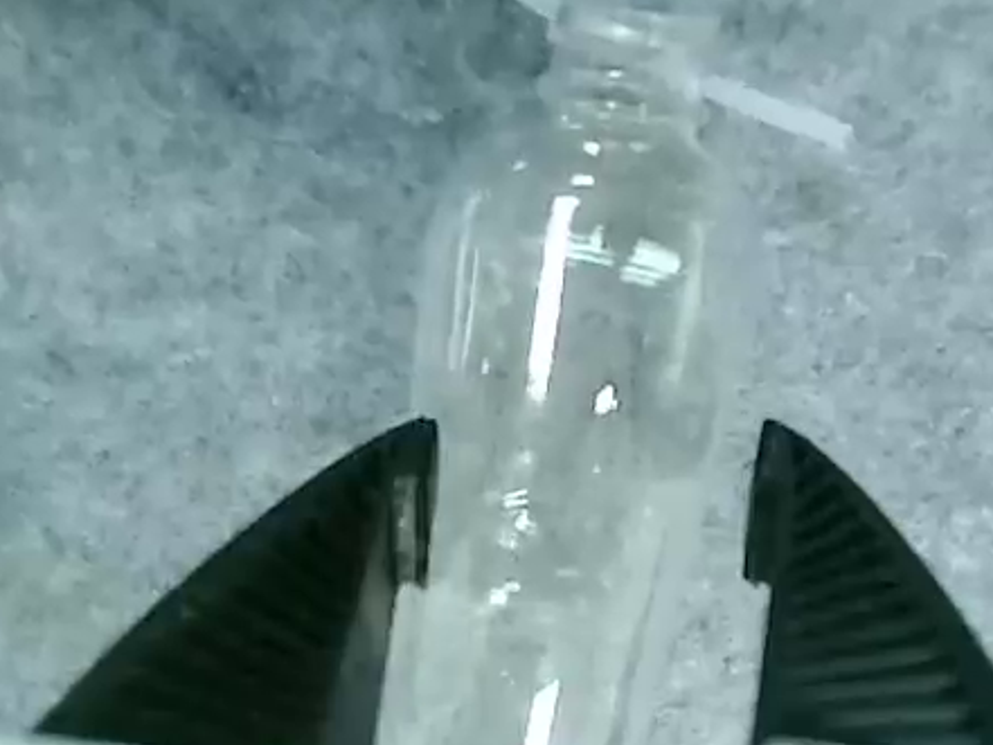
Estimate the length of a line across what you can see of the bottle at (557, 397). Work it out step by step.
Actual size ≈ 4.5 cm
Opposite edges: (415, 386), (714, 410)
Apparent size = √((714 - 415)² + (410 - 386)²) = 300 px
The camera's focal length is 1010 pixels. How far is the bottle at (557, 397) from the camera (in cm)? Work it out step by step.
Depth = focal length · actual size / apparent size = 1010 · 4.5 / 300 = 15.2 cm
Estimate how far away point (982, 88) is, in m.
0.136
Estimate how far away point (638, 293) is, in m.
0.140
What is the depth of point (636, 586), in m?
0.162
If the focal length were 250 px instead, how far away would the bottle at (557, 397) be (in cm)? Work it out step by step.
Depth = focal length · actual size / apparent size = 250 · 4.5 / 300 = 3.8 cm
